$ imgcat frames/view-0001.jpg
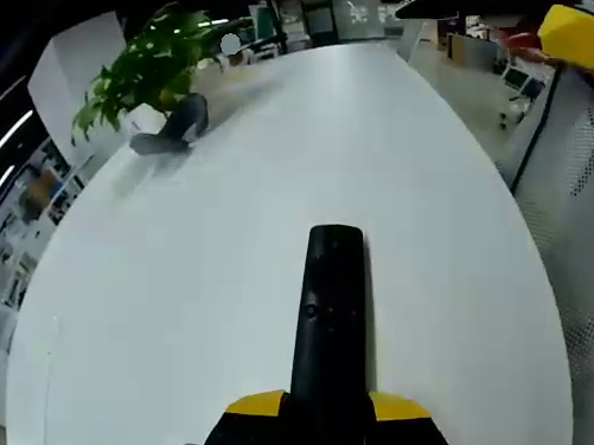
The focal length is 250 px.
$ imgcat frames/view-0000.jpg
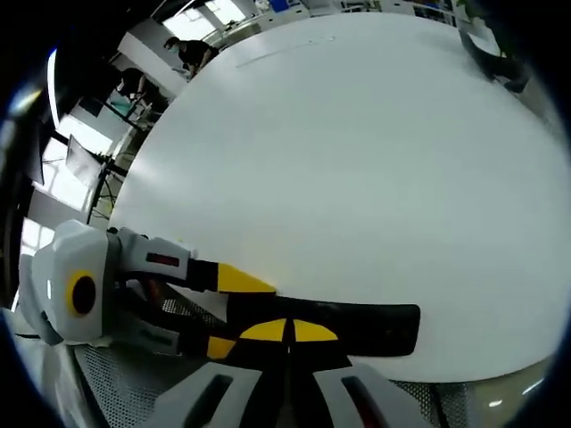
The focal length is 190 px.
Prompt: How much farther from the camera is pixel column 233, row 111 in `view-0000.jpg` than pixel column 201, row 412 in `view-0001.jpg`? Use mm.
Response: 162 millimeters

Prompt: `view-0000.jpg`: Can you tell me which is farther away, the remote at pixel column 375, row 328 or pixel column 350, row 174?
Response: Pixel column 350, row 174

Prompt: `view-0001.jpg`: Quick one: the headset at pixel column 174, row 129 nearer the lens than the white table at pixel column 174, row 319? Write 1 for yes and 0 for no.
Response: 0

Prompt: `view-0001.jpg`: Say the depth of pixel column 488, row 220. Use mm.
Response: About 158 millimeters

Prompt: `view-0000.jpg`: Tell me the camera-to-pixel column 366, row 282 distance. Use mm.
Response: About 129 millimeters

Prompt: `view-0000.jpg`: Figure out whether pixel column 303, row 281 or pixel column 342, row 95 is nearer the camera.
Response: Pixel column 303, row 281

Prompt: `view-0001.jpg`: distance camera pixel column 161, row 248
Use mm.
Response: About 247 millimeters

